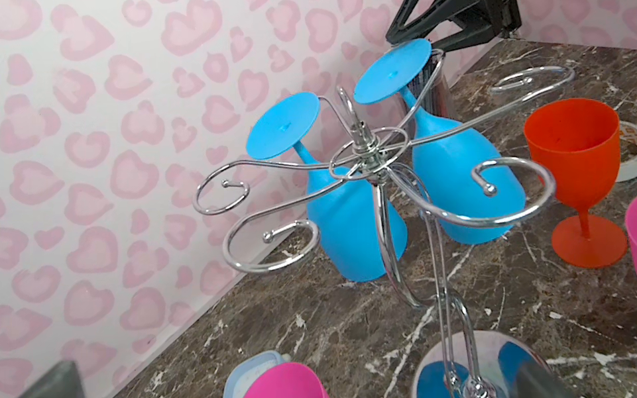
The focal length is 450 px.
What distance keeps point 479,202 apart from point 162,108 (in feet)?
1.56

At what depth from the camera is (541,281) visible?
55.3 centimetres

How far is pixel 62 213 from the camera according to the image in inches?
24.77

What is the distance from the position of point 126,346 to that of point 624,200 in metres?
0.74

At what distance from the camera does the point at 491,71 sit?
2.894 ft

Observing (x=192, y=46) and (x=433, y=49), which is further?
(x=192, y=46)

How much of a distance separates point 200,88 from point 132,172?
0.16m

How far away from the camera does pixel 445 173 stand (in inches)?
15.68

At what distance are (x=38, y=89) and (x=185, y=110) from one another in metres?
0.20

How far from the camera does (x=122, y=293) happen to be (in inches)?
28.11

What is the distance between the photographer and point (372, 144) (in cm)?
29.4

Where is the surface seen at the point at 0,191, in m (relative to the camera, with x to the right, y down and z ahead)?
(-0.427, -0.011, 0.577)

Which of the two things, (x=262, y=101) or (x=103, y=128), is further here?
(x=262, y=101)

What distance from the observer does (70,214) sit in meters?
0.64

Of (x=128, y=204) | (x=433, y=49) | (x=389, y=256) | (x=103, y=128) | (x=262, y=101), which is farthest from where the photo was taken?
(x=262, y=101)

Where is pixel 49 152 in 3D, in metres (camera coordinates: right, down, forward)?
(-0.374, -0.061, 0.594)

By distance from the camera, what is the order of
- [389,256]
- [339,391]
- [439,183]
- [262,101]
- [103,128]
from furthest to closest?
1. [262,101]
2. [103,128]
3. [339,391]
4. [439,183]
5. [389,256]

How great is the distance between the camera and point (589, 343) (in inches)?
19.23

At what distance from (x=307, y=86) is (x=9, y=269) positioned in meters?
0.52

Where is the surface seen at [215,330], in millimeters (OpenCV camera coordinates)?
(-165, 188, 726)

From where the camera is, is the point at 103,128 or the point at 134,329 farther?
the point at 134,329

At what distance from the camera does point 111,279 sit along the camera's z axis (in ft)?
2.29

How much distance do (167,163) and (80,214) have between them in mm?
140
